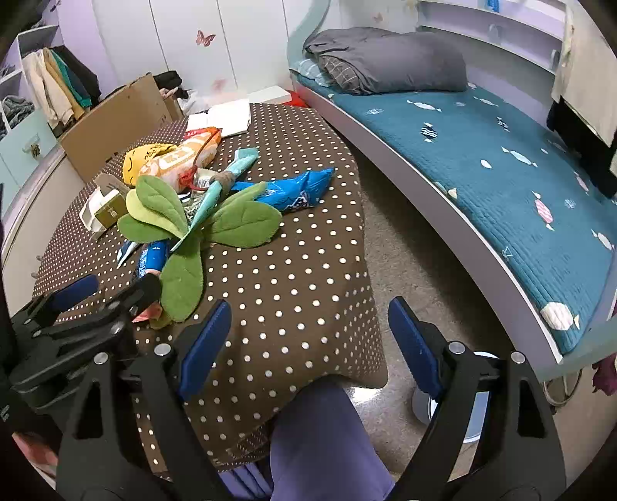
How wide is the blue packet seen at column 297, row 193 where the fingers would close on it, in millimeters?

25

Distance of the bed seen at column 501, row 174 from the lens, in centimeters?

56.5

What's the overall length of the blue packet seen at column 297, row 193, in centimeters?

5.7

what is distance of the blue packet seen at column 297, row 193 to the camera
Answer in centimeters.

17.6

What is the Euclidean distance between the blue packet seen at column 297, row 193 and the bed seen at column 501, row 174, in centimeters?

76.0

